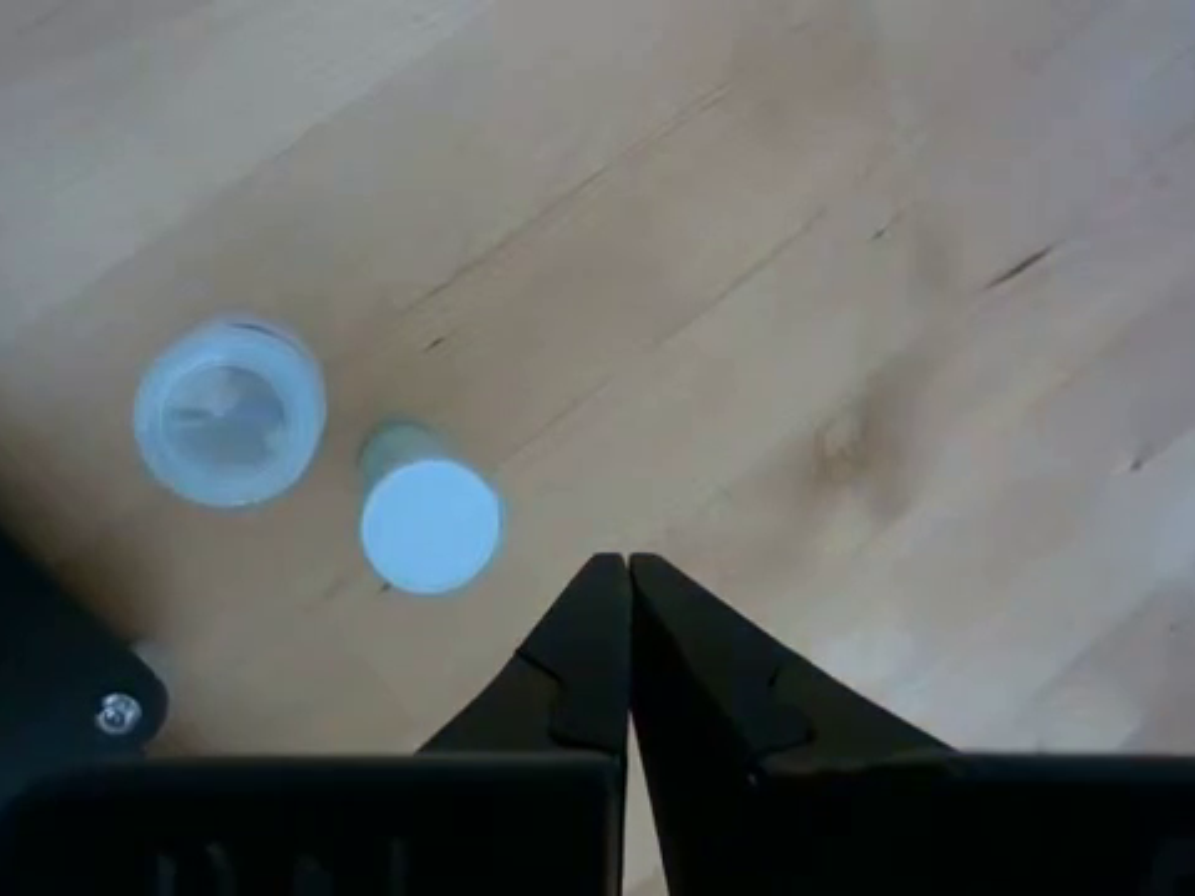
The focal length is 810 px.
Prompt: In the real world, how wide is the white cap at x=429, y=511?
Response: For the white cap at x=429, y=511, the width is 0.026 m.

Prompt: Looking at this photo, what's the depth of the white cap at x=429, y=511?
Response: From the viewpoint of this photo, the white cap at x=429, y=511 is 0.153 m away.

